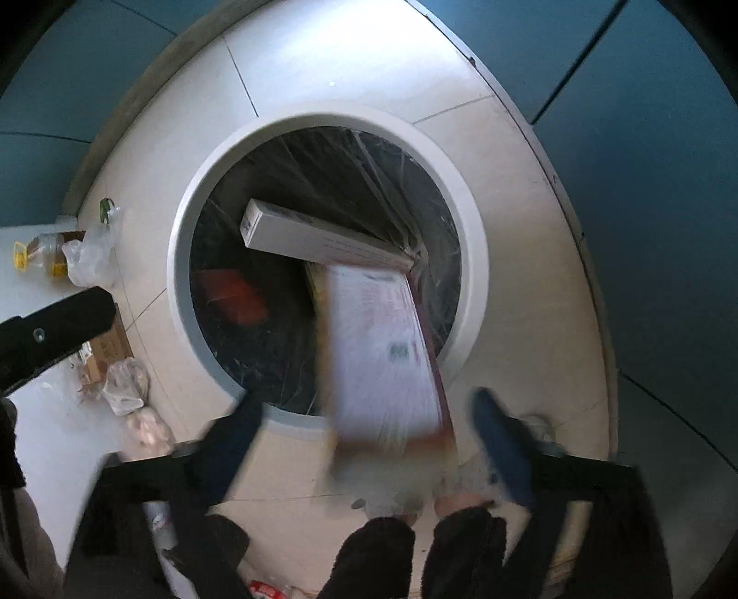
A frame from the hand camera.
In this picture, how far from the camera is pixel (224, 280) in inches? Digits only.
9.9
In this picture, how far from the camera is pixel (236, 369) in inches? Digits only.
9.2
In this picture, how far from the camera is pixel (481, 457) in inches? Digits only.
16.8
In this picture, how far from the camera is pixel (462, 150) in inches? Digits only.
13.7
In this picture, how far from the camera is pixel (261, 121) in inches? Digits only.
6.4
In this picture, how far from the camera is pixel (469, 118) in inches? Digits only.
13.2
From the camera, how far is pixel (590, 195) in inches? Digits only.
8.4
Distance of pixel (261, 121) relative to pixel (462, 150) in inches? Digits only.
11.7
